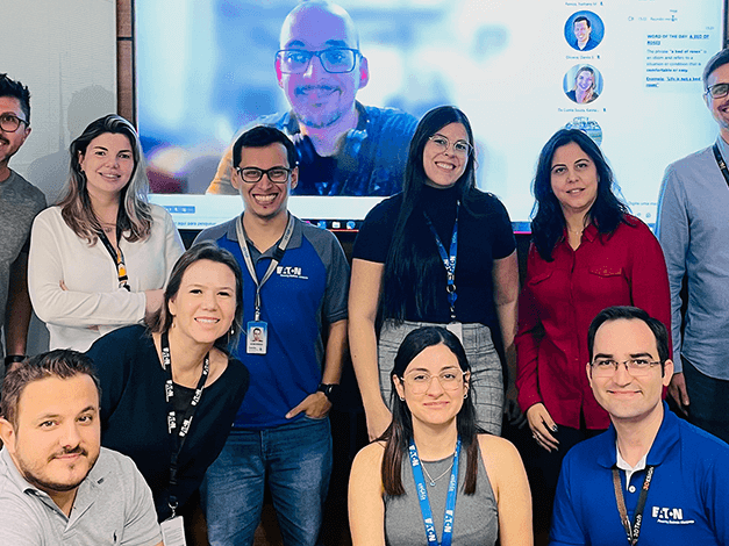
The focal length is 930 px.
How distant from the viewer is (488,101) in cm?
356

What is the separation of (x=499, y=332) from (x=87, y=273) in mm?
1358

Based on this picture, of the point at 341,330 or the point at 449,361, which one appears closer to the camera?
the point at 449,361

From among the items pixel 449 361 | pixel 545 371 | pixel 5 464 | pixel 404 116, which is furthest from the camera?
pixel 404 116

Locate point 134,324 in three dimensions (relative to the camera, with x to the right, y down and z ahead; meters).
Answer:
(-0.68, 0.15, 2.78)

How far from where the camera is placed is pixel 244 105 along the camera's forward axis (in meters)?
3.66

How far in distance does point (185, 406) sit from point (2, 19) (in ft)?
6.63

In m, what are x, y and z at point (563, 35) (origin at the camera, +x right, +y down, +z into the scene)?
(0.76, -0.90, 3.52)

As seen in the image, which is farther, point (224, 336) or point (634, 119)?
point (634, 119)

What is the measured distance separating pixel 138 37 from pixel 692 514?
270 centimetres

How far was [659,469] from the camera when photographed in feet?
7.09

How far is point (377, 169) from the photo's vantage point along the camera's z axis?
11.8ft

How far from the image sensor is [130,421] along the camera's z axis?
2413 millimetres

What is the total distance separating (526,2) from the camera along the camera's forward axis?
3.53 meters

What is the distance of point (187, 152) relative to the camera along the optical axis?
3.69 meters

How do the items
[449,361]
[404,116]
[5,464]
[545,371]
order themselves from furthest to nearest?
1. [404,116]
2. [545,371]
3. [449,361]
4. [5,464]

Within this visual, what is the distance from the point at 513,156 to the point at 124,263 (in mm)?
1497

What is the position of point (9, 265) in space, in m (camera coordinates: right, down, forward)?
(-1.23, -0.02, 3.30)

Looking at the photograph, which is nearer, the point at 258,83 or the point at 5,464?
the point at 5,464

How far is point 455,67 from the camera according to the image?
3572 millimetres

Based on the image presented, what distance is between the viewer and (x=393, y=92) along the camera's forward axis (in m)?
3.60

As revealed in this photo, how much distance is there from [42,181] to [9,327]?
601mm

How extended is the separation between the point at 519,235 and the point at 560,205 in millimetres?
623
